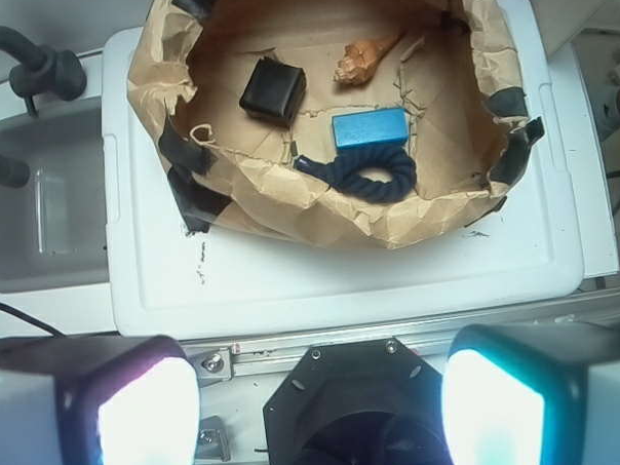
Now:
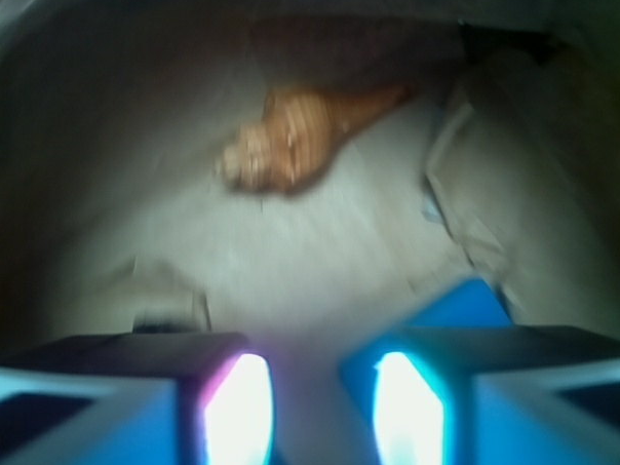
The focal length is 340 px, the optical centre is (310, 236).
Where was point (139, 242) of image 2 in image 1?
[273, 47]
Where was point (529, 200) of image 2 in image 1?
[441, 95]
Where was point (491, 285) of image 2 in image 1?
[407, 120]
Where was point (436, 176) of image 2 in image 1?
[406, 69]
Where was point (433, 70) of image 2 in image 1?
[425, 27]
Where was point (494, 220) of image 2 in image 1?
[421, 96]
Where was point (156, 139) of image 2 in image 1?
[299, 8]
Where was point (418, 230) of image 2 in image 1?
[387, 87]
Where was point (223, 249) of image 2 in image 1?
[305, 63]
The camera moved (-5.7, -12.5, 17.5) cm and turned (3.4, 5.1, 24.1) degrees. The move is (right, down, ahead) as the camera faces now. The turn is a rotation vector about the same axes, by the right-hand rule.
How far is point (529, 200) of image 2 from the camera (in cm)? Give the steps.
Same point in image 1: (441, 95)
Lens distortion: too large to triangulate
Depth by eye ≈ 13.4 cm
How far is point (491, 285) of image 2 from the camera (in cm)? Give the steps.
Same point in image 1: (407, 120)
Lens distortion: small
Corrected for the turn = (407, 120) rotated by (-3.4, -5.1, -24.1) degrees = (325, 121)
Parallax in x = 325 - 491 = -166 px
Pixels from centre = 325 - 310 = 15 px
Depth = (focal length × move right - pixels from centre × move ahead) / parallax = (340 × (-5.7) - 15 × 17.5) / (-166) = (-1938 - 262.5) / (-166) = -2200.5 / (-166) = 13.3 cm
